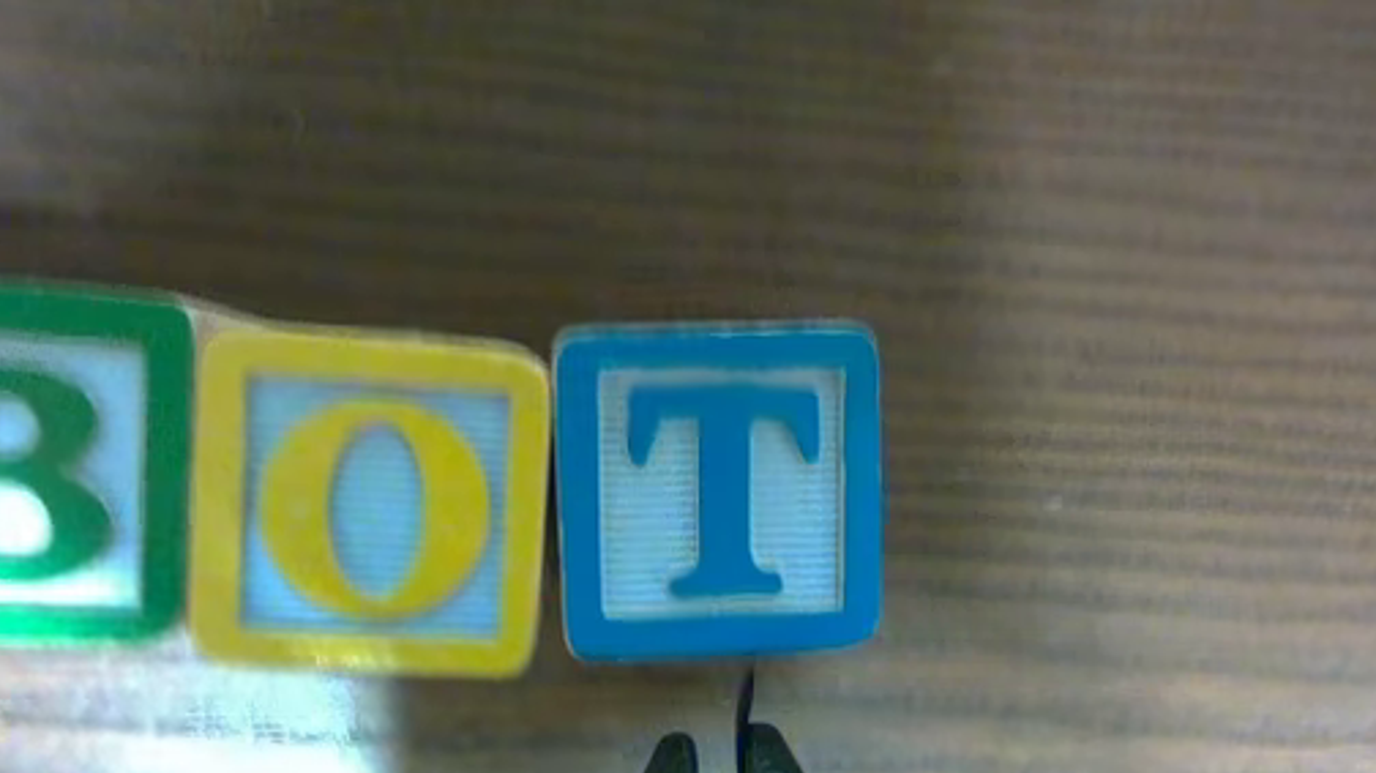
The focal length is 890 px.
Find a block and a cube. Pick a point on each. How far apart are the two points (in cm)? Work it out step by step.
Block: pixel (719, 413), depth ≈ 8.0 cm
Cube: pixel (372, 435), depth ≈ 7.6 cm
Gap in the image plane ≈ 3.0 cm
Depth gap = 8.0 - 7.6 = 0.4 cm
Straight-line distance = √(gap in the image plane² + depth gap²) = √(3.0² + 0.4²) = 3.0 cm
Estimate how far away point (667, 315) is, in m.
0.108
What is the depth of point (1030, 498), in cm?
11.6
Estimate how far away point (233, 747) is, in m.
0.106
